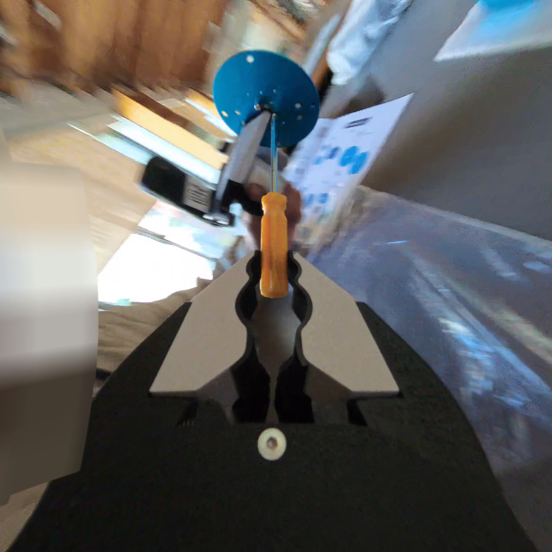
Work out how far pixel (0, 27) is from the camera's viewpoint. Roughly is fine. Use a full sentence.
The camera's distance to pixel (0, 27) comes out to 7 feet.

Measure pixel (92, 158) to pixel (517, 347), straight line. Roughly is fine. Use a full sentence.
The straight-line distance between pixel (92, 158) and pixel (517, 347) is 13 feet.

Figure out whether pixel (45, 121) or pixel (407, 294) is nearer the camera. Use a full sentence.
Measured from the camera, the closer of pixel (407, 294) and pixel (45, 121) is pixel (407, 294).

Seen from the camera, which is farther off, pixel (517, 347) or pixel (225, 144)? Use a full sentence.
From the camera's viewpoint, the farther of pixel (517, 347) and pixel (225, 144) is pixel (225, 144).

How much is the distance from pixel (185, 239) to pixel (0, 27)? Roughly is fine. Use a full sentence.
Pixel (185, 239) and pixel (0, 27) sit about 8 feet from each other.

